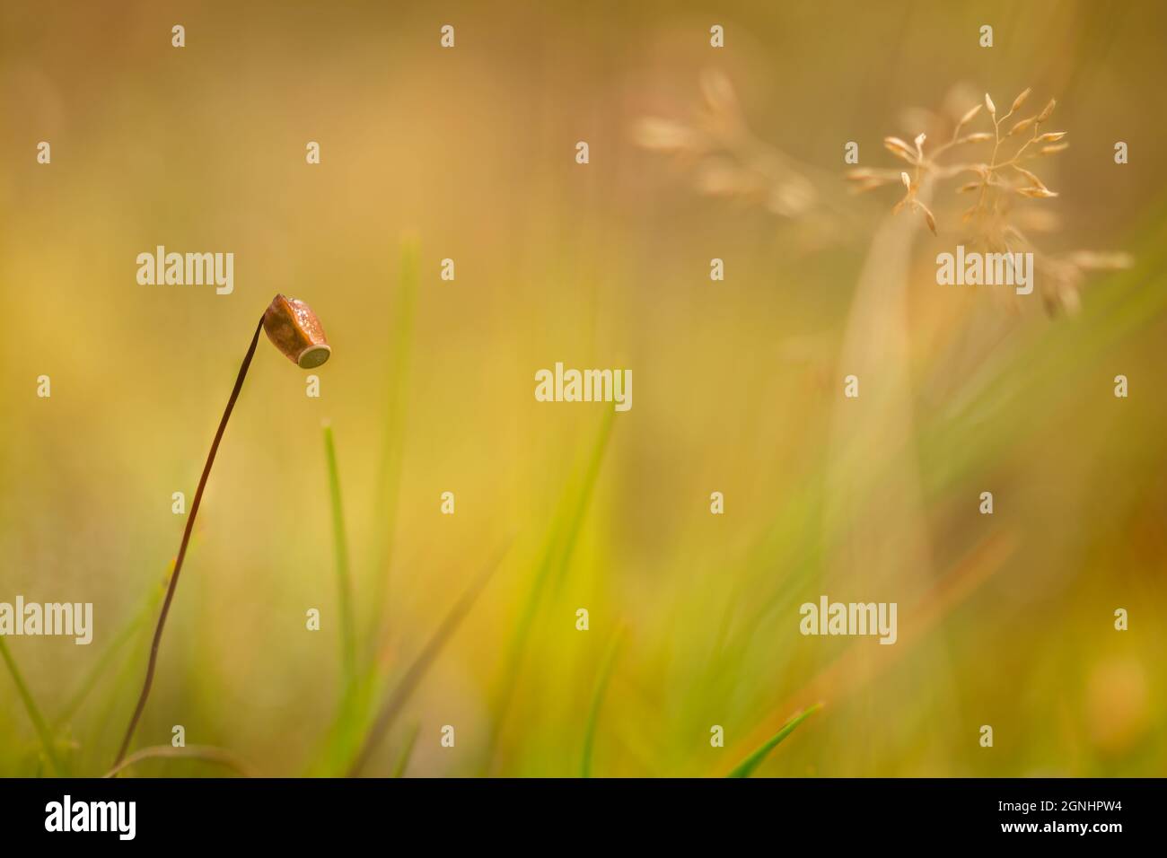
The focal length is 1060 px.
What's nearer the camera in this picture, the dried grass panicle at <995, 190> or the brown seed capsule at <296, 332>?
The brown seed capsule.
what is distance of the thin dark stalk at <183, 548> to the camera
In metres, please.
Around 0.064 m.
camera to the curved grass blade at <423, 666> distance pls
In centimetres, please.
Around 7.2 cm.
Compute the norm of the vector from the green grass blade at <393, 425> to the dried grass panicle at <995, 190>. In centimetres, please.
Around 5.0 cm.
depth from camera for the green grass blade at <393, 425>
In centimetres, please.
Around 7.6 cm.
